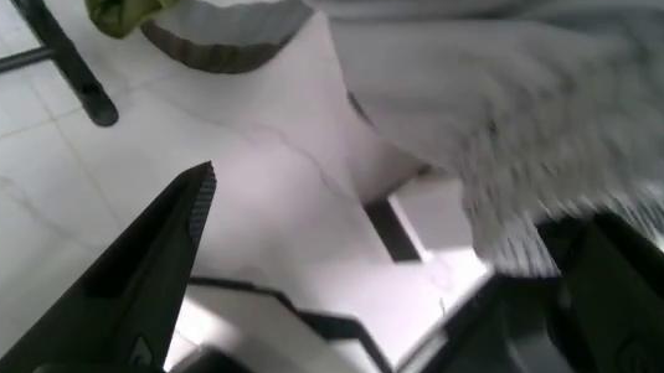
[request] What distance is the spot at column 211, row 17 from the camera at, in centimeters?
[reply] about 51.7cm
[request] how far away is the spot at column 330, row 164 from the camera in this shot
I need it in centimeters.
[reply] about 85.1cm
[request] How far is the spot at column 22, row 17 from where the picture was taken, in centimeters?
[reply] about 63.1cm
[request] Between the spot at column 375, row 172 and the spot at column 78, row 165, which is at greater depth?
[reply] the spot at column 375, row 172
